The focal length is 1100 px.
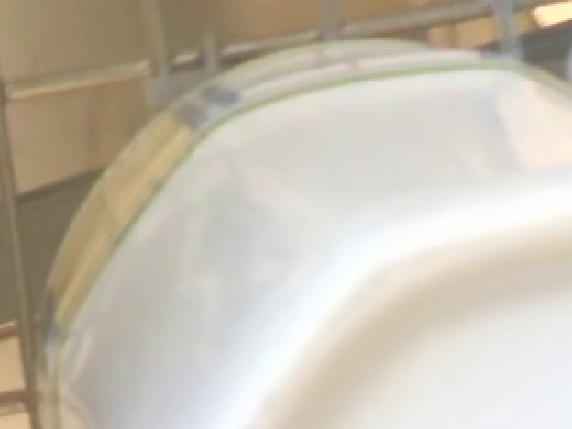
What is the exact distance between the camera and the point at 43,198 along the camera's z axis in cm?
26.1

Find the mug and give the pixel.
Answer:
[429, 424]

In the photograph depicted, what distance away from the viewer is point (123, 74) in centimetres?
23.3

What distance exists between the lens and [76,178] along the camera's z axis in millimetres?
263

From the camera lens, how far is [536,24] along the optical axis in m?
0.240
